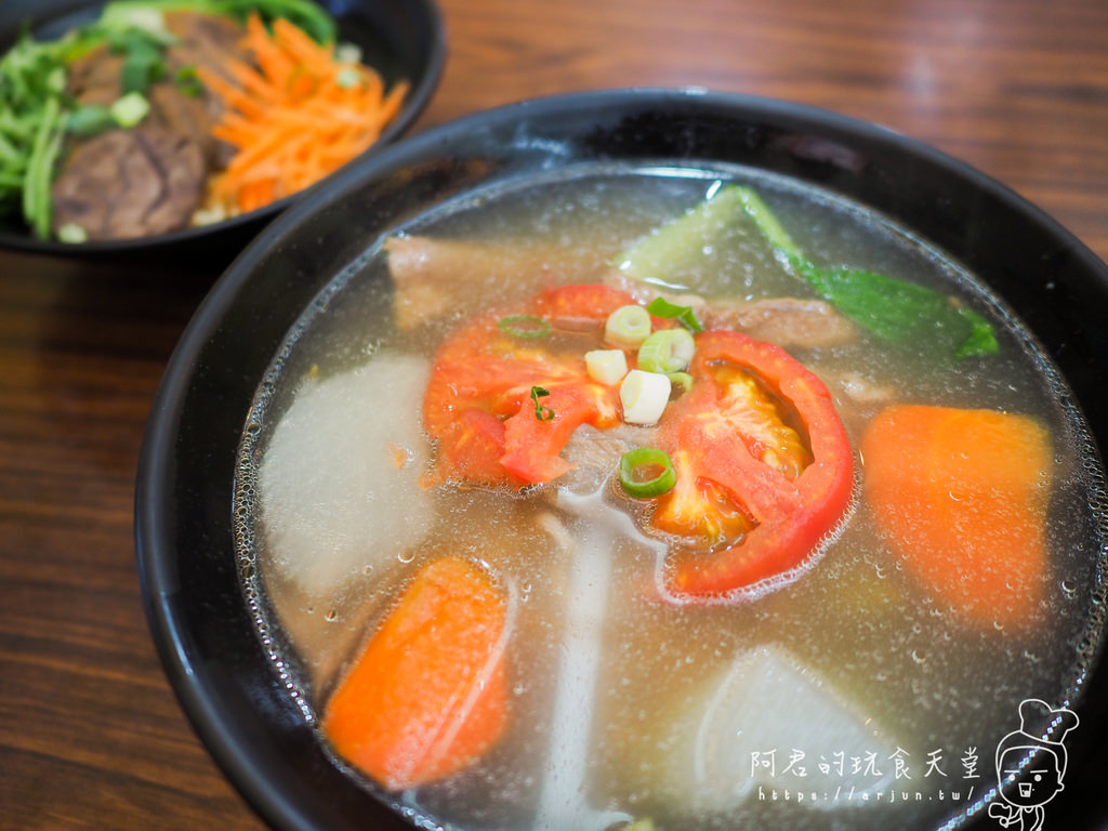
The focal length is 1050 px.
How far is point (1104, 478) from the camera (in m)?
0.21
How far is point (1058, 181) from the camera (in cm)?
31.8
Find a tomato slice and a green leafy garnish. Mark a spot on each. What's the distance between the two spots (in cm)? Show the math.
Tomato slice: at (750, 466), depth ≈ 20.4 cm
Green leafy garnish: at (833, 285), depth ≈ 24.8 cm
Offset across the image ≈ 5.0 cm
Depth offset = 24.8 - 20.4 = 4.4 cm
Distance = sqrt(offset across the image^2 + depth offset^2) = sqrt(5.0^2 + 4.4^2) = 6.7 cm
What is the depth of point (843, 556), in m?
0.20
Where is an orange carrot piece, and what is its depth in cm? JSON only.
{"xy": [426, 682], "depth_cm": 18.8}
